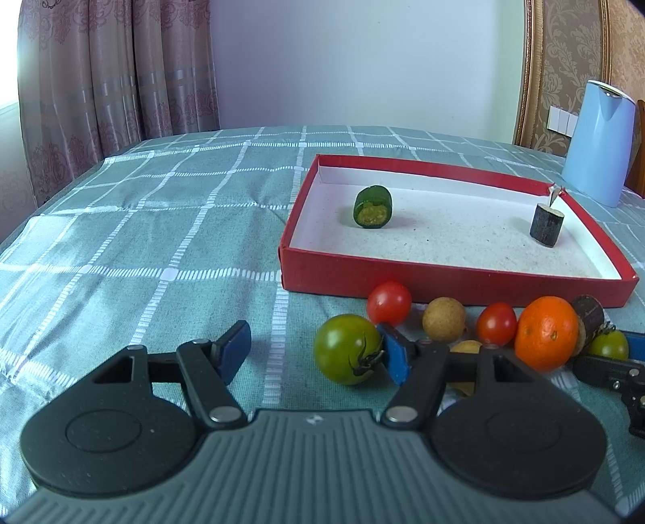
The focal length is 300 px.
Pushed sideways the short way to the frame's border, which border does the tray near (x=455, y=237) hit, right or left?
=> Right.
Between saying the tray near (x=455, y=237) is on the photo's right and saying it is on the photo's left, which is the mistake, the second or the first?
=> The second.
